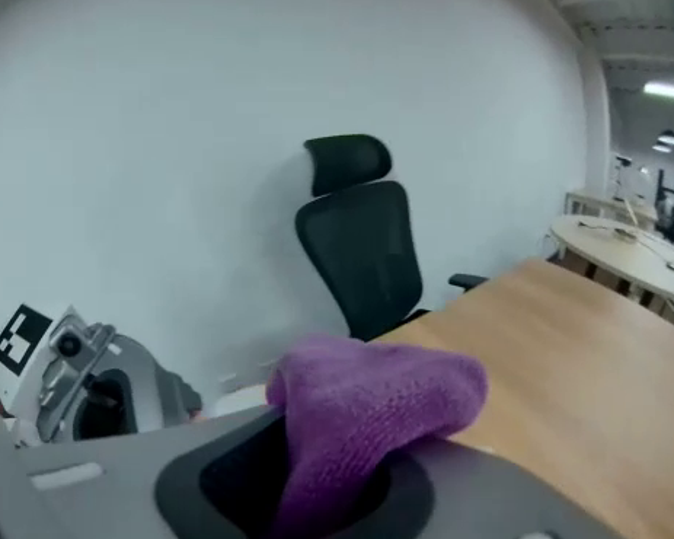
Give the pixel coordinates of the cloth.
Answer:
[350, 410]

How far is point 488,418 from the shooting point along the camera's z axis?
0.343m

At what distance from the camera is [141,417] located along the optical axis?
0.079 metres

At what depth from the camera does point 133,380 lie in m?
0.094

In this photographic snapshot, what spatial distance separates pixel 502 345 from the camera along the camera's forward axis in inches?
19.04

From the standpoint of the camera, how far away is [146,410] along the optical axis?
83 millimetres

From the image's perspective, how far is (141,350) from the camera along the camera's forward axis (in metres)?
0.115
